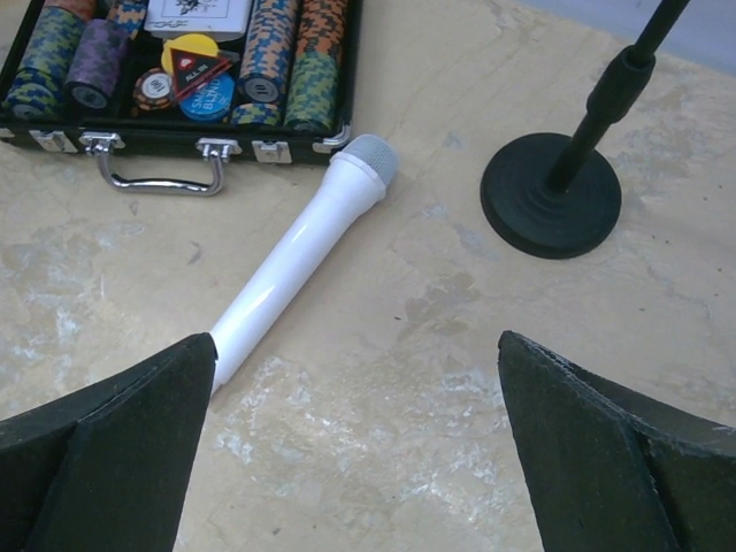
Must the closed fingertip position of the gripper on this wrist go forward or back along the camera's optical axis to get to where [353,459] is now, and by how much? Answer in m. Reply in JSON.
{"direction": "forward", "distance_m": 0.190}

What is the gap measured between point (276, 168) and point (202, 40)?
13.6cm

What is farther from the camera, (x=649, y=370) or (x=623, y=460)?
(x=649, y=370)

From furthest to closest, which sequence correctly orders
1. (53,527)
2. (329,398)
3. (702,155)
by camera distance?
(702,155) > (329,398) > (53,527)

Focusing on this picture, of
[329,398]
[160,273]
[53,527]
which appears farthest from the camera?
[160,273]

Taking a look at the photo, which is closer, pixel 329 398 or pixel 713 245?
pixel 329 398

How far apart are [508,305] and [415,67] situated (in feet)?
0.778

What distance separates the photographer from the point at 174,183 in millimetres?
404

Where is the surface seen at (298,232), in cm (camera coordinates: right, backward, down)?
(-5.0, -36.0, -3.1)

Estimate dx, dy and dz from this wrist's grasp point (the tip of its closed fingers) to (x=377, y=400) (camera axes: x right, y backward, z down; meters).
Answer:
(0.011, -0.204, 0.060)

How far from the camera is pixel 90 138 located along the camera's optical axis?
0.389 metres

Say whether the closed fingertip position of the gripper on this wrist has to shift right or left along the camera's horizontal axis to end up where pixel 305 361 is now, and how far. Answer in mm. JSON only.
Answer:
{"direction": "left", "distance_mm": 41}

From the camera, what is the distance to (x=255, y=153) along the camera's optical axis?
39.4 centimetres

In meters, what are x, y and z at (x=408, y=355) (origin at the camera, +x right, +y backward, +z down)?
(0.029, -0.363, 0.058)

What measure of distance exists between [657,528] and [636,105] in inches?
18.17

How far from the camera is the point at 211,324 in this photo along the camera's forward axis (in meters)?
0.372

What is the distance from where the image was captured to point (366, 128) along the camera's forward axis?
0.436 metres

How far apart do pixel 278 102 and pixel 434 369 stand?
0.257m

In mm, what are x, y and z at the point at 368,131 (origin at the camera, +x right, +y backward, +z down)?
(0, -434, -125)

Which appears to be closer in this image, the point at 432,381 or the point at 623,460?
the point at 623,460

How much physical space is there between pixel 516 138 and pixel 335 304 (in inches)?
8.05

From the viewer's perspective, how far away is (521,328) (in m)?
0.371

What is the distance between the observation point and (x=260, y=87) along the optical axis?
0.414 m

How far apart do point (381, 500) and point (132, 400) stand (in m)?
0.272

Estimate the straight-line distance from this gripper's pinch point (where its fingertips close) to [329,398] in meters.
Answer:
0.214

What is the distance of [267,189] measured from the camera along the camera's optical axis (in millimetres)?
413

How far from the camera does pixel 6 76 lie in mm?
411
